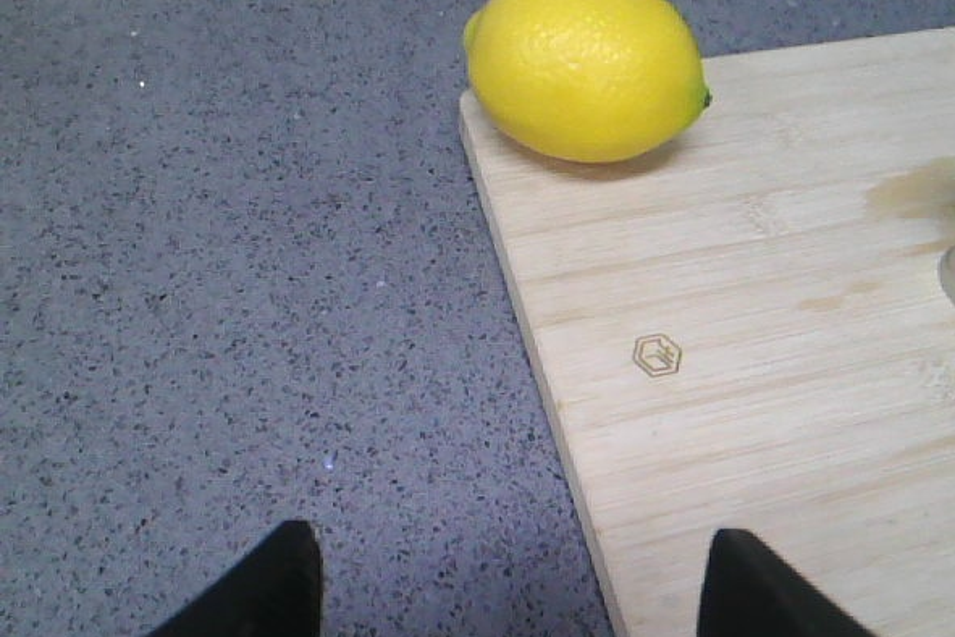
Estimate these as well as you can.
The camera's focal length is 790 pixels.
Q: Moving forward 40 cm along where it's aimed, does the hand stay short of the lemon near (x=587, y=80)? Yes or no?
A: no
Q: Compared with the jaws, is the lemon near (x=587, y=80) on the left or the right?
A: right
